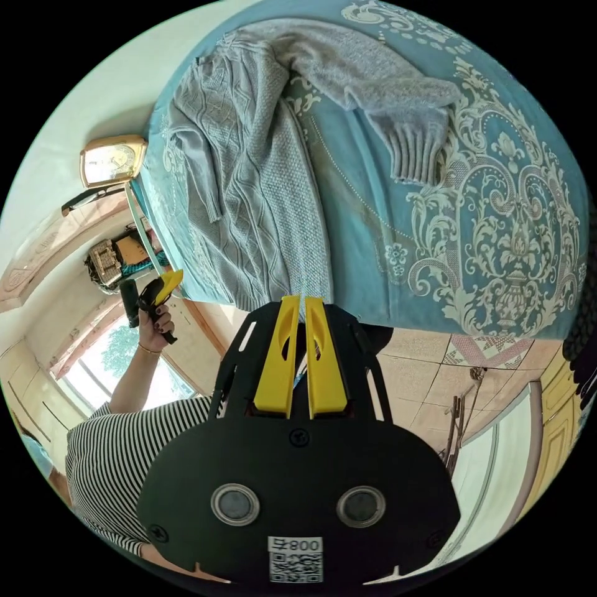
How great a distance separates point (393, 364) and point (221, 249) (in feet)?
3.97

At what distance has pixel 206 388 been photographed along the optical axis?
2.99 metres

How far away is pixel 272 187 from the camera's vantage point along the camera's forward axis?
27.0 centimetres

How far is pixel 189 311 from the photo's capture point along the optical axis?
2.68 meters

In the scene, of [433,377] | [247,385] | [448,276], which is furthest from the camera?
[433,377]

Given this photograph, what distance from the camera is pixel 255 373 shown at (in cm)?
6.9

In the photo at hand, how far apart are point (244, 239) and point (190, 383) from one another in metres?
3.44

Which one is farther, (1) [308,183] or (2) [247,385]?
(1) [308,183]

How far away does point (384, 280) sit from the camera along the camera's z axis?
0.27 meters

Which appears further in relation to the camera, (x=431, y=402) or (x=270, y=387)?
(x=431, y=402)

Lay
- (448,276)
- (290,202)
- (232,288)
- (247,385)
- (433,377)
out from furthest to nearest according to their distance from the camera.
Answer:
(433,377) → (232,288) → (290,202) → (448,276) → (247,385)

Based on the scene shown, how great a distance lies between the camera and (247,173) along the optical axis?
0.905 ft

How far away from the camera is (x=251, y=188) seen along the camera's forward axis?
294mm

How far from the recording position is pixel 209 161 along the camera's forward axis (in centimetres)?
29.8

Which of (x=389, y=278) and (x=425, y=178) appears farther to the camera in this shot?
(x=389, y=278)

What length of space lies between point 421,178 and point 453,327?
23.5 cm

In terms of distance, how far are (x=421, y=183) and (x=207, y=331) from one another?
3383 millimetres

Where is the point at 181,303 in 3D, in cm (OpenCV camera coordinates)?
(-195.0, 1.9, 257.6)

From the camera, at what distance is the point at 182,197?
44.4 cm

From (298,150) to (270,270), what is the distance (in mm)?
248

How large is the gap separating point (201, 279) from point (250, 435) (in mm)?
750

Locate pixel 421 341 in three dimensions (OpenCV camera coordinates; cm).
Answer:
(71.7, 22.3, 84.0)

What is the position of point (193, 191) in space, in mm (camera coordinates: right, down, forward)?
(-295, -317, 387)
